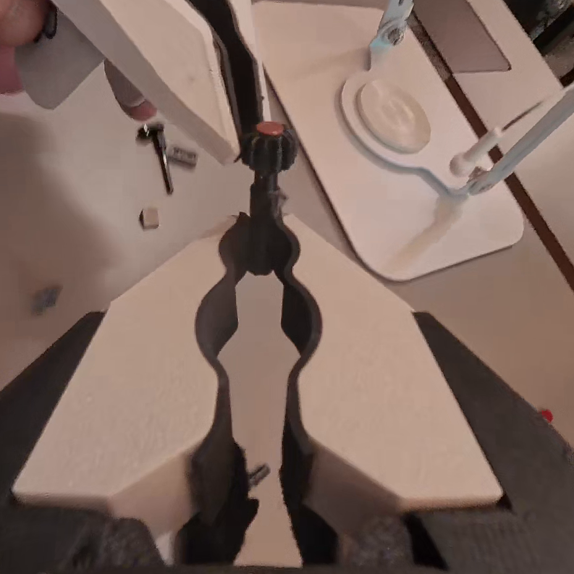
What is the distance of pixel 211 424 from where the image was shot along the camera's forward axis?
7.3 centimetres

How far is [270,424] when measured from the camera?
23.8 cm

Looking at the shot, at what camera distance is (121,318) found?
0.091 m

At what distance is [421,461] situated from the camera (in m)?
0.070

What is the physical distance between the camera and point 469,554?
61mm

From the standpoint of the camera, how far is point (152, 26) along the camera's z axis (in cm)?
9.8

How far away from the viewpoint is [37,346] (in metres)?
0.205

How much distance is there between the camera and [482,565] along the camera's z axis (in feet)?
0.196
